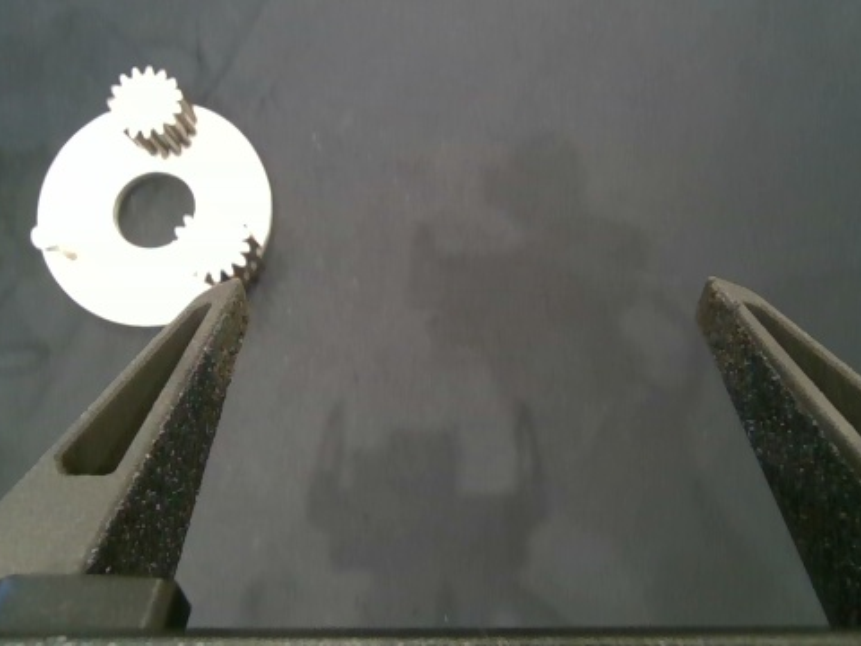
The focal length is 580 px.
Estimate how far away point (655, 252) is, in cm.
34.9
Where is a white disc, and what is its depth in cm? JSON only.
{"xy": [133, 284], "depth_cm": 34.0}
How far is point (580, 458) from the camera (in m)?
0.329
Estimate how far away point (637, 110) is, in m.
0.363
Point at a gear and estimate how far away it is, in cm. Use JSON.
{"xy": [149, 106], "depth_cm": 32.7}
